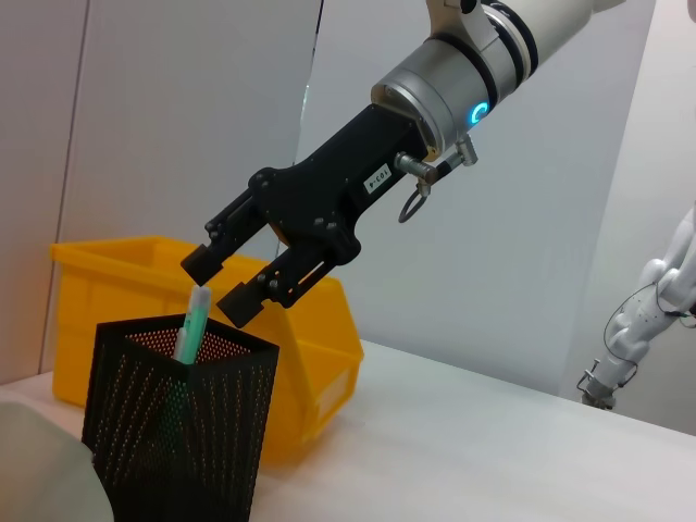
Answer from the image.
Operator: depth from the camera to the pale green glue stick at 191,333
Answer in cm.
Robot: roughly 38.7 cm
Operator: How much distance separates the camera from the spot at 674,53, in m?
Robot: roughly 2.128 m
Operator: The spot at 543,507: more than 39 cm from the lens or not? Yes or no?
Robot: yes
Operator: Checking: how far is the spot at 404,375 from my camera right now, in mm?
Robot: roughly 738 mm
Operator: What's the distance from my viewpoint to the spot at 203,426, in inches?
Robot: roughly 13.2 in
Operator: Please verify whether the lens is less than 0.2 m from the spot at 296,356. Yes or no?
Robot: no
